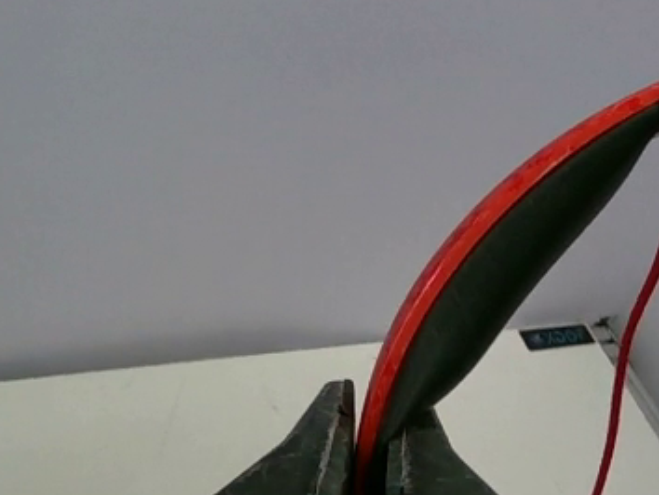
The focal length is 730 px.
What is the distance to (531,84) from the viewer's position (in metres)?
0.626

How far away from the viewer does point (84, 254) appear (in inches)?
24.40

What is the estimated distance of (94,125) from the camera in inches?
21.15

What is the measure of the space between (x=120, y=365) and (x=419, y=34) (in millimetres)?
425

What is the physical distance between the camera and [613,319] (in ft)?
3.161

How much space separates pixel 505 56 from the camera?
1.955 feet

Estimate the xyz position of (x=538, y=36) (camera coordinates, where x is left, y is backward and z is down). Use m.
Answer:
(-0.169, -0.590, -0.169)

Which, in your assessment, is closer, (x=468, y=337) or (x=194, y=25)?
(x=468, y=337)

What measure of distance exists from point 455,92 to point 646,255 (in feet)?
1.378

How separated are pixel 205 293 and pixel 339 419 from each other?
0.589 meters

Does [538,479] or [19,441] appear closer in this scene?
[19,441]

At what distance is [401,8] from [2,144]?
0.953 feet

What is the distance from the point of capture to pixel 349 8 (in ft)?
1.732

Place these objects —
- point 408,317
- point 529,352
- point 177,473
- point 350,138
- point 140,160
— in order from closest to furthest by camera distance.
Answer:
point 408,317 → point 140,160 → point 350,138 → point 177,473 → point 529,352

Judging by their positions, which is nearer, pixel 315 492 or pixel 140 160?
pixel 315 492

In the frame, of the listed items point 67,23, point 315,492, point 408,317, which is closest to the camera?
point 315,492

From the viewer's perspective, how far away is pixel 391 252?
2.398ft

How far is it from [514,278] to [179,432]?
0.615 meters

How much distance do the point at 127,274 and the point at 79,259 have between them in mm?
44

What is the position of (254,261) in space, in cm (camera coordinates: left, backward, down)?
(6.7, -68.3, 1.4)

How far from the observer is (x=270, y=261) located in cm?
69.0

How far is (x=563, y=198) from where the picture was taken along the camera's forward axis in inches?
4.57

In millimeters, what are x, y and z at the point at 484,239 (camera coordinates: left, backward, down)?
(-25, -115, -1)
